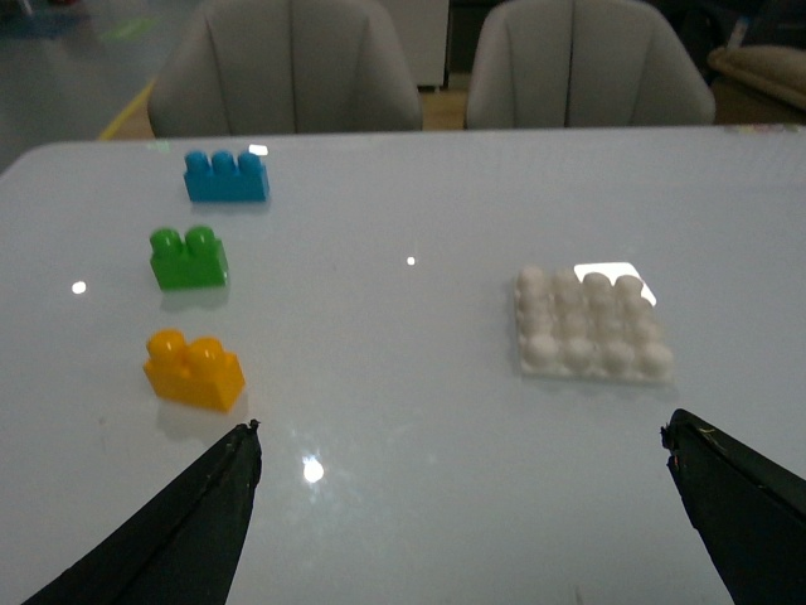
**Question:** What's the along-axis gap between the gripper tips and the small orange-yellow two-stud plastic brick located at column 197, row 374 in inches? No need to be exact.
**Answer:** roughly 9 inches

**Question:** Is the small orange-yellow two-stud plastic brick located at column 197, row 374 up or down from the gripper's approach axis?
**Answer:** down

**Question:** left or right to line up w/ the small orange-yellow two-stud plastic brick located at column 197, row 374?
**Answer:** left

